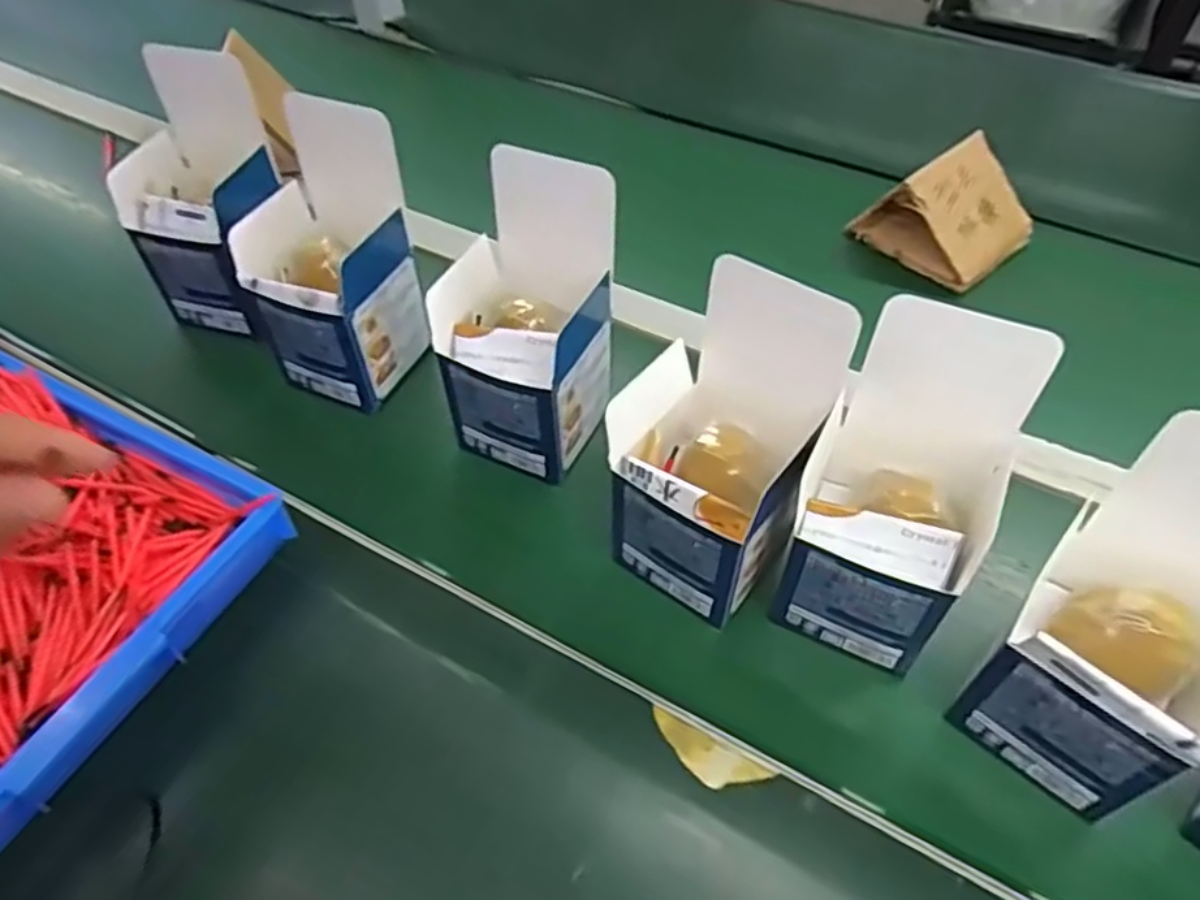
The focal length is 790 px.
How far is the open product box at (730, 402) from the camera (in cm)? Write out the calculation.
Endpoints: (780, 274), (649, 584)
Real span ≈ 18.4 cm
Apparent span = √((780 - 649)² + (584 - 274)²) = 337 px
Depth = focal length · real span / apparent span = 790 · 18.4 / 337 = 43.1 cm
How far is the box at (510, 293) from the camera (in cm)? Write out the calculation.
Endpoints: (525, 149), (514, 469)
Real span ≈ 20.1 cm
Apparent span = √((525 - 514)² + (469 - 149)²) = 320 px
Depth = focal length · real span / apparent span = 790 · 20.1 / 320 = 49.6 cm
